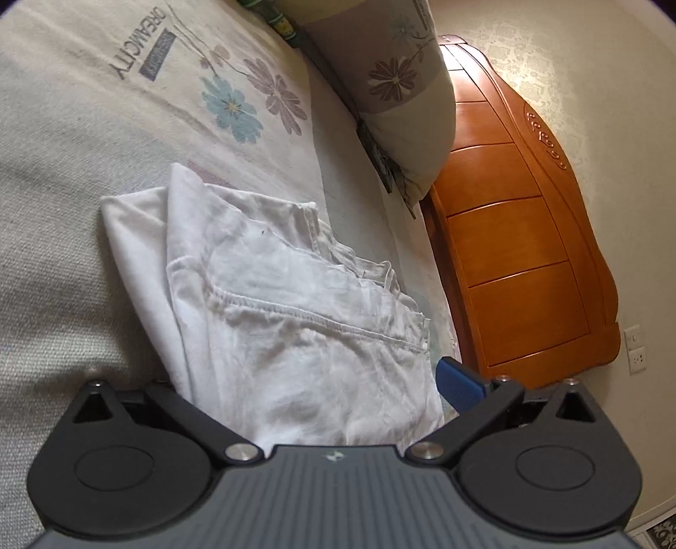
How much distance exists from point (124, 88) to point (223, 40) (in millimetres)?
166

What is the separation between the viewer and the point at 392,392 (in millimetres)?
299

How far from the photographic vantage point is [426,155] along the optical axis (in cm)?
67.8

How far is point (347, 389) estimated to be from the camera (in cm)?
21.8

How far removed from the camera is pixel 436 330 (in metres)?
0.628

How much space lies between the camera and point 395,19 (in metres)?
0.395

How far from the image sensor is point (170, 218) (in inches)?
4.53

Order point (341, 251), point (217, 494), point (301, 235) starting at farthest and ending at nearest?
point (341, 251) > point (301, 235) > point (217, 494)

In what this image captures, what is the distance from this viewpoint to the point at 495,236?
926mm

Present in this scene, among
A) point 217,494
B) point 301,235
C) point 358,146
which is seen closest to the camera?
point 217,494

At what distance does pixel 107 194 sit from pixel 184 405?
0.308 ft

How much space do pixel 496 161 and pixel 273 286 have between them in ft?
3.675

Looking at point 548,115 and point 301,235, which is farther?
point 548,115

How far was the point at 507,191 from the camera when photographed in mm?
950

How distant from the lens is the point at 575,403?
69mm

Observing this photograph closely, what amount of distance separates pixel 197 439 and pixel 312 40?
0.555 m

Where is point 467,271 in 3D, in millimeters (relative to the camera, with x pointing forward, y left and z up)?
(940, -419, 48)

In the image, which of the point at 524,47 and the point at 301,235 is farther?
the point at 524,47

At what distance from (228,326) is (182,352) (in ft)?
0.138

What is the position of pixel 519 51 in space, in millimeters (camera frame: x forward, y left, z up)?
(1120, -995, 1269)

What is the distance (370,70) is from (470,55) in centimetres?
122.7

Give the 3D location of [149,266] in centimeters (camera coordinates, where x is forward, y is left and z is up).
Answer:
(10.2, 6.9, 0.7)

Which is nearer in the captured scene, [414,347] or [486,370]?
[414,347]
